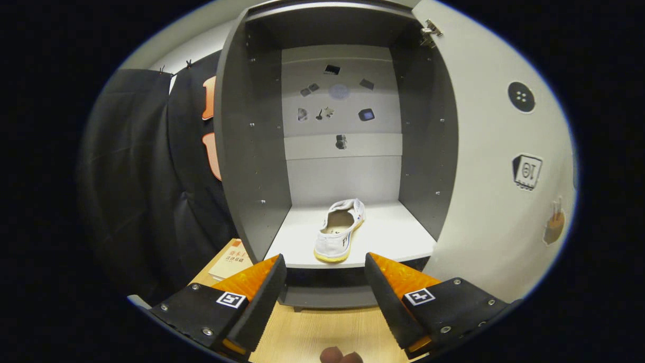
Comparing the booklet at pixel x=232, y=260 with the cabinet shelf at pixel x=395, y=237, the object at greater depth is the booklet.
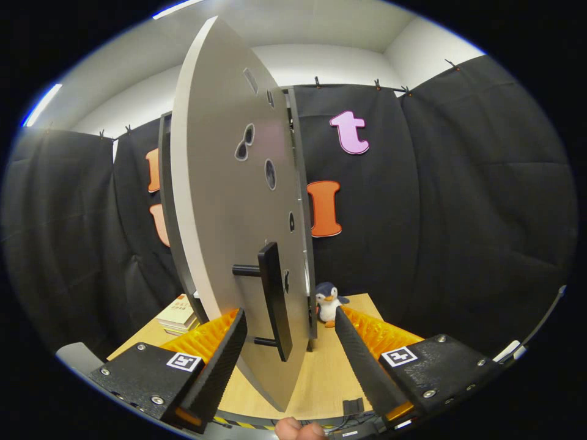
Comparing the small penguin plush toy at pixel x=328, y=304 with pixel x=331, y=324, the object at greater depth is the small penguin plush toy at pixel x=328, y=304.
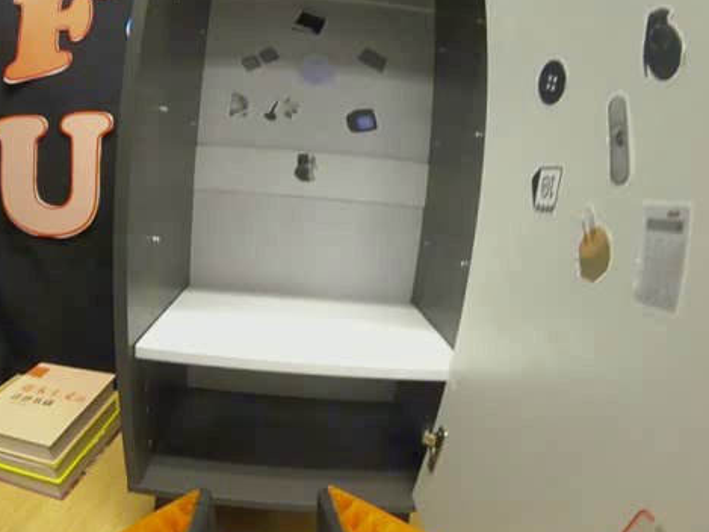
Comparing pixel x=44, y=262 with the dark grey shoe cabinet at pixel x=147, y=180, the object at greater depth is pixel x=44, y=262.
